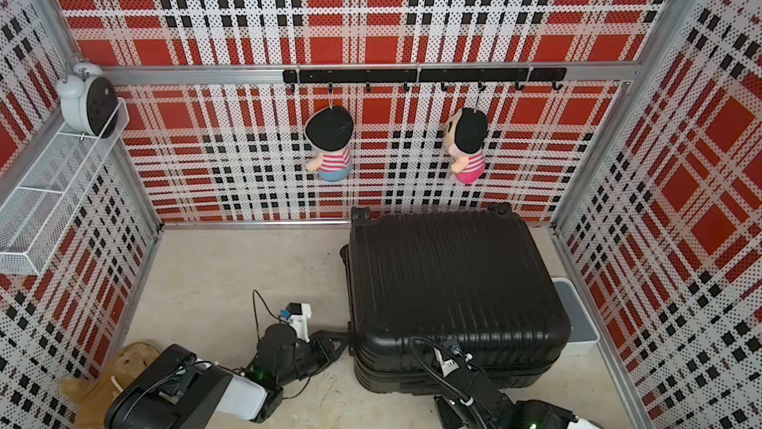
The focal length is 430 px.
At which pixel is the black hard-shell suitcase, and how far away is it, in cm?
(449, 276), 86.3 cm
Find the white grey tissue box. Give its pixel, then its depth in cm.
(584, 335), 94.9 cm
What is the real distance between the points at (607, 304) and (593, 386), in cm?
24.7
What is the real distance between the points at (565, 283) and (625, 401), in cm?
28.5
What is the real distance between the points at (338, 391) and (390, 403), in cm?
11.2
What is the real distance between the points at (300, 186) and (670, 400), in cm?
99.0
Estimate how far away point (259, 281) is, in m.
1.122
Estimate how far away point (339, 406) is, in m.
0.901
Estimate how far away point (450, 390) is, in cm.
58.0
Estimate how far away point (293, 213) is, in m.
1.284
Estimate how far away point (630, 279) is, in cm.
98.6
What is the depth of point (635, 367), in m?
0.970
